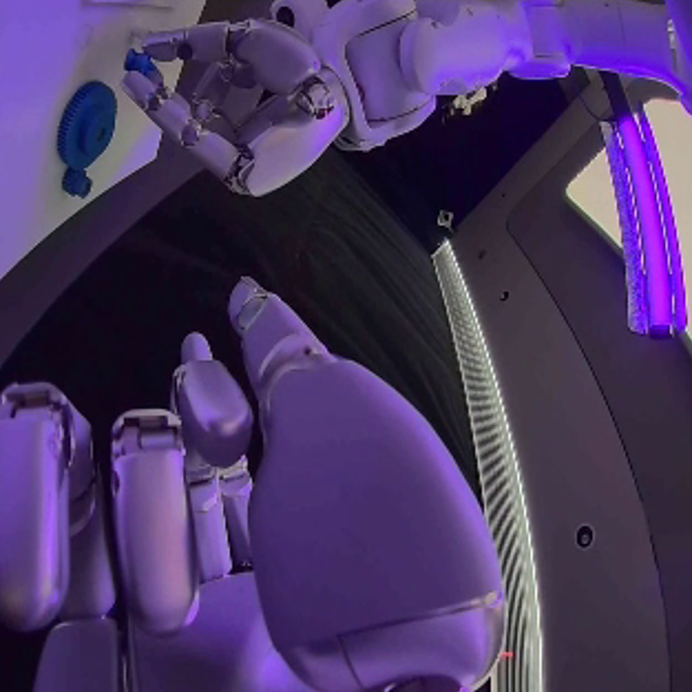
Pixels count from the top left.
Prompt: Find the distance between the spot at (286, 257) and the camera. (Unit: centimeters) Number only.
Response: 115

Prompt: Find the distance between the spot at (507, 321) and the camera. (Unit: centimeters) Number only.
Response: 224

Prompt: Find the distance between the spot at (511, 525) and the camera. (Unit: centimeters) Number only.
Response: 150

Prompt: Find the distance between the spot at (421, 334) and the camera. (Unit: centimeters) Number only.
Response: 202

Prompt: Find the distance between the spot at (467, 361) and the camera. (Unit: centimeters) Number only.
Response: 242

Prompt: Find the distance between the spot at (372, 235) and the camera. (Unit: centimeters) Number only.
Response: 216

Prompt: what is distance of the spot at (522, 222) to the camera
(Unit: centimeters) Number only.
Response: 251

